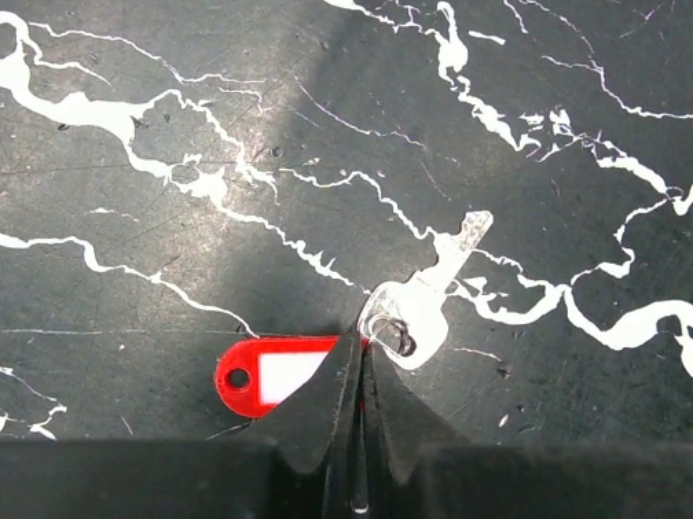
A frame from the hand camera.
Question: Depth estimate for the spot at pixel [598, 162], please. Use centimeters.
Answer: 16.8 cm.

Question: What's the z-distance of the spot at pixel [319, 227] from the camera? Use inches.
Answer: 6.1 in.

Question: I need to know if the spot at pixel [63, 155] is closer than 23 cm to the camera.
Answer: Yep.

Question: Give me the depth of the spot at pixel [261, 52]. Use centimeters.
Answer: 15.3 cm.

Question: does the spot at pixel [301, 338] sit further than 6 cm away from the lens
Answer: Yep.

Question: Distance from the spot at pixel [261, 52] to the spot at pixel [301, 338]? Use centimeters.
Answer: 8.0 cm.

